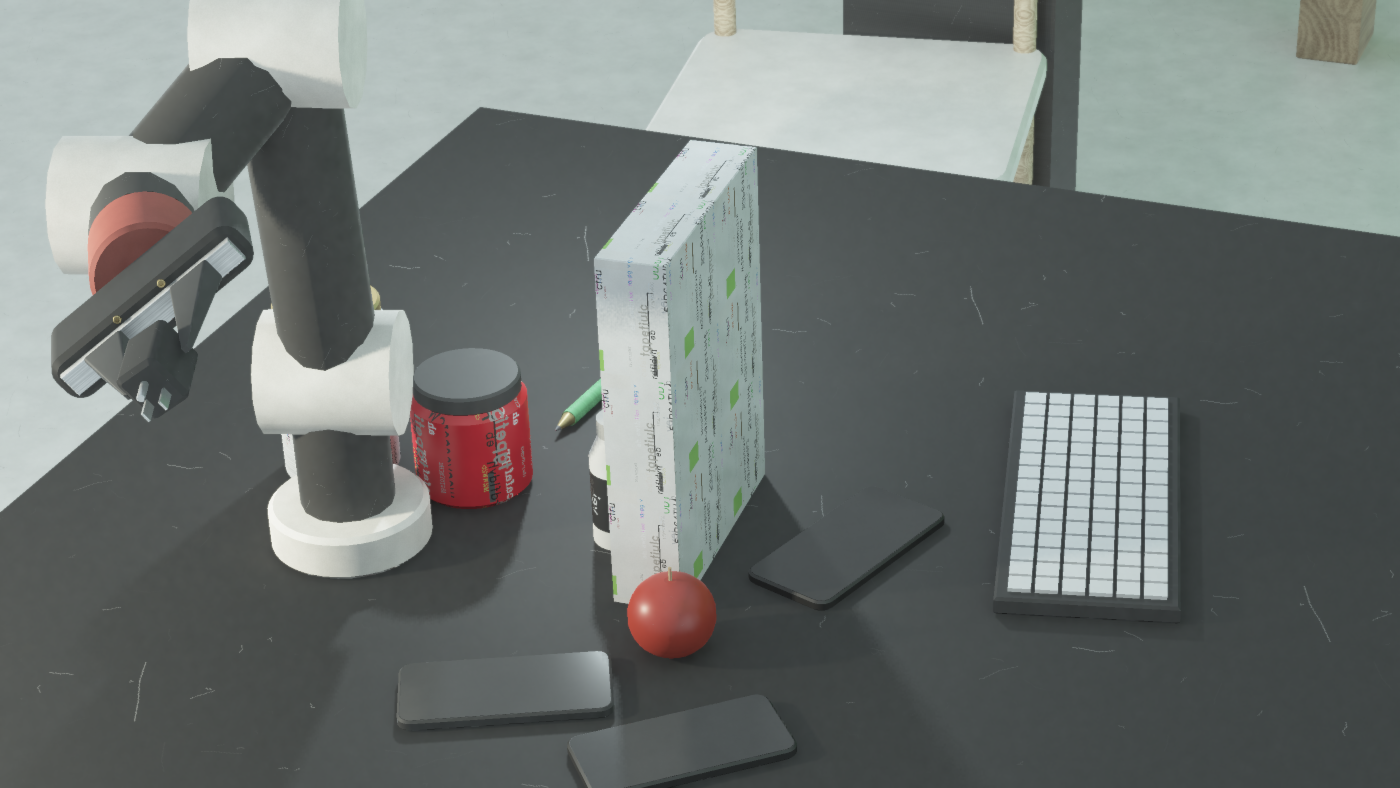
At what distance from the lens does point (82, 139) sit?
5.805 feet

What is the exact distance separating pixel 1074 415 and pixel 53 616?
0.788 m

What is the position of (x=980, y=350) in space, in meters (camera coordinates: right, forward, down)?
(0.232, 2.277, -0.036)

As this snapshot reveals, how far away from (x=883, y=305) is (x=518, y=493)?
1.379 feet

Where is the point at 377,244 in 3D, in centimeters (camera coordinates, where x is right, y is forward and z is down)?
(-29.2, 248.9, -13.5)

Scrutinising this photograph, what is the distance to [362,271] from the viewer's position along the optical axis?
1.919 meters

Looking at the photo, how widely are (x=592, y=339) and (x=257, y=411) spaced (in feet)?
1.405

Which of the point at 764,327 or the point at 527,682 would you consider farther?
the point at 764,327

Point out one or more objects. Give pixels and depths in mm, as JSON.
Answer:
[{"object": "plug", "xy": [156, 370], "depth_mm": 1518}, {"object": "phone", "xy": [846, 548], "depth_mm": 2005}]

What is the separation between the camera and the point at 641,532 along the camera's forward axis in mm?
1930

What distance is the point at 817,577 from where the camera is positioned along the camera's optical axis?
197.3cm

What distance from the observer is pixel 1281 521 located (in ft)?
6.667

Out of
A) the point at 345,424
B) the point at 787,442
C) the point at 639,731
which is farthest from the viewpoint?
the point at 787,442

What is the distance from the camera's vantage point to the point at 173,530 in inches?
81.64

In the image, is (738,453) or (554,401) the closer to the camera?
(738,453)

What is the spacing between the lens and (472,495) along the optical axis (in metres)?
2.073

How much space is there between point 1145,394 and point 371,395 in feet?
2.115

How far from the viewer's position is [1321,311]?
2.317m
